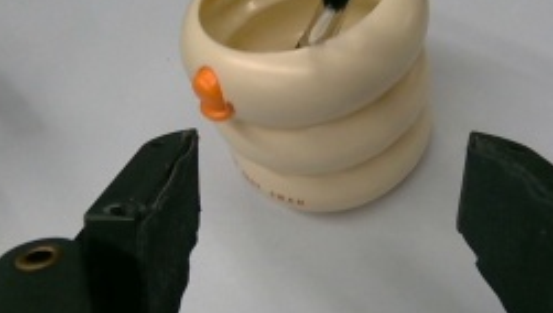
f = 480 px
closest to cam between the cup at (313, 84) and pixel (512, 197)? Reply in plain English. It looks like pixel (512, 197) is nearer.
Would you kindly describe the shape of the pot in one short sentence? It is round, with bulging rings stacked on top of one another.
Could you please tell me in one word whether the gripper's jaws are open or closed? Open
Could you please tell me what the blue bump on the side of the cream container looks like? The bump is orange, not blue.
